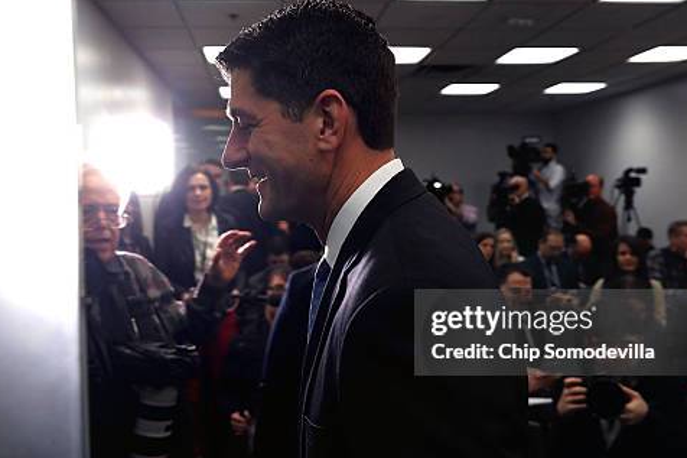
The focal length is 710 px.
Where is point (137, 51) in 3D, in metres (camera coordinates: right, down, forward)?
(-1.61, -1.39, 5.50)

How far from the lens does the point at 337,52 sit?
780 mm

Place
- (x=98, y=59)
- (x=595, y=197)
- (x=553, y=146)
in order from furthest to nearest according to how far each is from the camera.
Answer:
(x=553, y=146) → (x=595, y=197) → (x=98, y=59)

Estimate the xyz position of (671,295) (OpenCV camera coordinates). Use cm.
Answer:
(141, 29, 305)

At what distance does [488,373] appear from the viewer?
629mm

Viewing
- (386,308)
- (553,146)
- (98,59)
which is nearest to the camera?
(386,308)

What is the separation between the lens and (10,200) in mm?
1703

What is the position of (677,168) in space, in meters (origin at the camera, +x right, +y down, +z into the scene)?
(3.54, -0.64, 7.53)

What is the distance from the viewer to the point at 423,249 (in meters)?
0.66

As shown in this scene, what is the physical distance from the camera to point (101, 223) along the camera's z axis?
2297 millimetres

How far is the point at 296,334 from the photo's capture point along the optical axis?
109 centimetres

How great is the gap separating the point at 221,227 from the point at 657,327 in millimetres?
2103

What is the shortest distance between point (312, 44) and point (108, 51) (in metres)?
4.08

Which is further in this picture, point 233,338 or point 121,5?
point 121,5

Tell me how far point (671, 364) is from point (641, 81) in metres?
6.12

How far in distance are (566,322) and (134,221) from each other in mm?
2395

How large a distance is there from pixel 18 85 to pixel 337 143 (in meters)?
1.22

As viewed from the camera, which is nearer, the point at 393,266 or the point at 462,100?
the point at 393,266

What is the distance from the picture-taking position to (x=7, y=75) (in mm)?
1684

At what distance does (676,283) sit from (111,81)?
3824mm

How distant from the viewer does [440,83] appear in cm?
743

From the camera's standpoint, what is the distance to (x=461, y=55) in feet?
19.7
